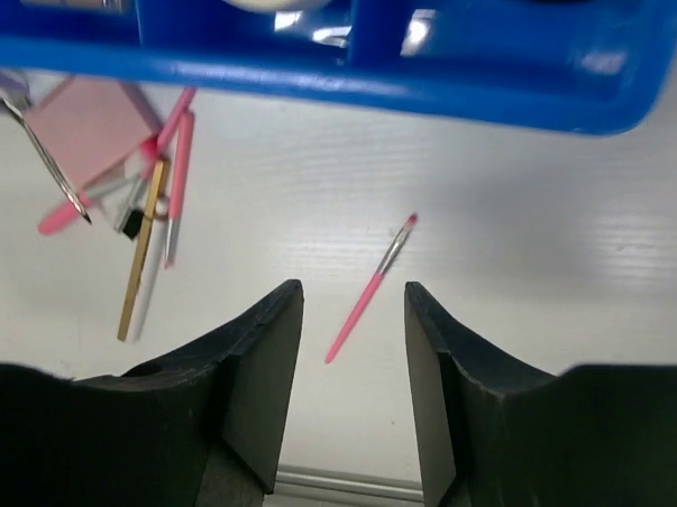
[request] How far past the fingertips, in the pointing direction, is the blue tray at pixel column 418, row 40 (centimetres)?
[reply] Approximately 11 cm
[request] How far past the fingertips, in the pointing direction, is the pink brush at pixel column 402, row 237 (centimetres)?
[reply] Approximately 7 cm
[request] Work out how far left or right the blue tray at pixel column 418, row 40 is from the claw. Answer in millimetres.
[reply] Right by 27 mm
